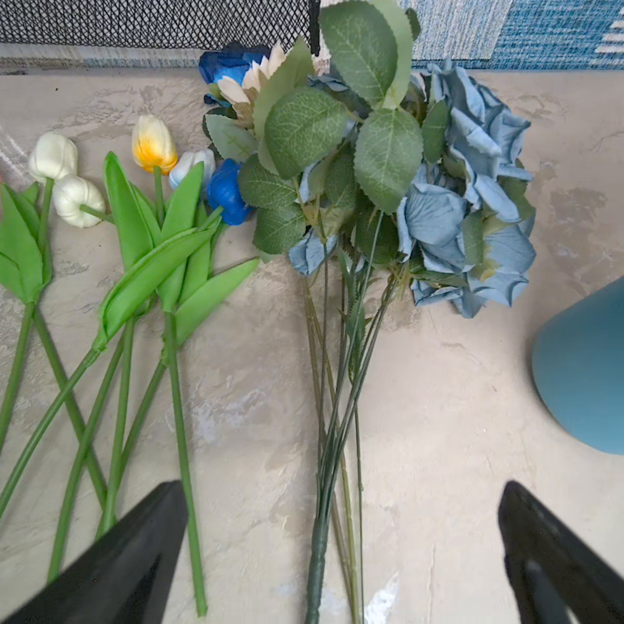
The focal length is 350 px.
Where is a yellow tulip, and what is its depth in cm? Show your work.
Location: (155, 152)
Edge pixels: (142, 115), (159, 166)
Size in pixels = √((159 - 142)² + (166 - 115)²) = 54 px
Actual size ≈ 4.1 cm
Distance = focal length × actual size / size in pixels = 350 × 4.1 / 54 = 26.6 cm
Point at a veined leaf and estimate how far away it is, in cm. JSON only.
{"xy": [356, 31], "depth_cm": 16.2}
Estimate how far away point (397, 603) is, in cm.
20.3
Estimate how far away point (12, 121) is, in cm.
34.2
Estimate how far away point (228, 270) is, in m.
0.270
